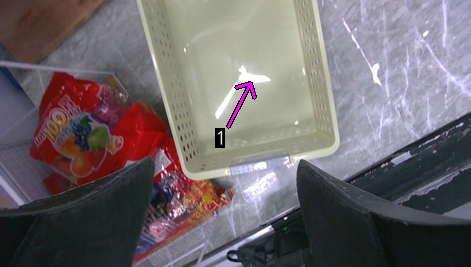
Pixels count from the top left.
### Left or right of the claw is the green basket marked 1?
right

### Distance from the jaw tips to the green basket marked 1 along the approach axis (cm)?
~21.9 cm

